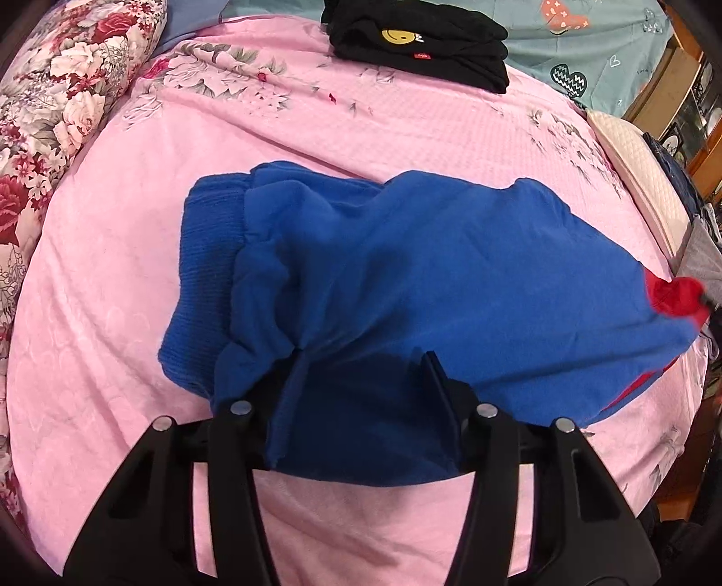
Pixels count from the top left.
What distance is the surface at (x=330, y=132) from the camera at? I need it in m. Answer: Somewhere near 0.208 metres.
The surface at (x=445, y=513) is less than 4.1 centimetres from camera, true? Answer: nope
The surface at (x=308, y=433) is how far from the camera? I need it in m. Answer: I'd estimate 0.098 metres.
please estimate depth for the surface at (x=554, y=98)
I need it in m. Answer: Somewhere near 0.399 metres.
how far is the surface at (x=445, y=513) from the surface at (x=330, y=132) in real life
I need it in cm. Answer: Somewhere around 27.4 centimetres.
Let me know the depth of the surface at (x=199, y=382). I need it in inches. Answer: 3.5 inches, roughly.
